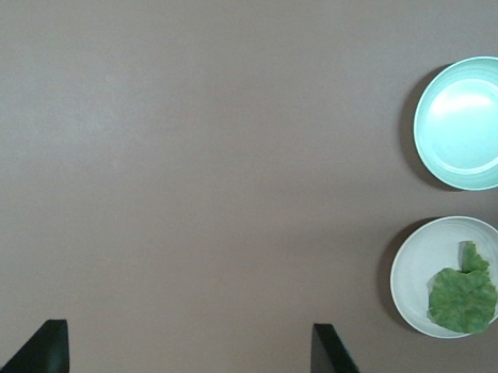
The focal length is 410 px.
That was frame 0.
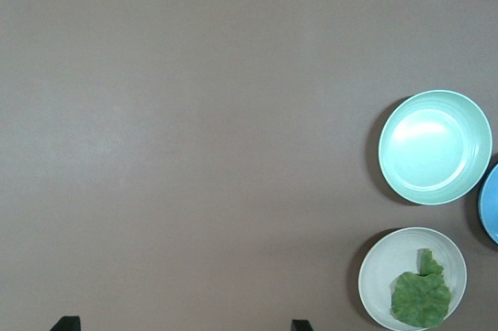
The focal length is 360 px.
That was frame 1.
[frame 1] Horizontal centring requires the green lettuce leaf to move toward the left.
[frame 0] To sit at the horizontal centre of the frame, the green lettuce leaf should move left.
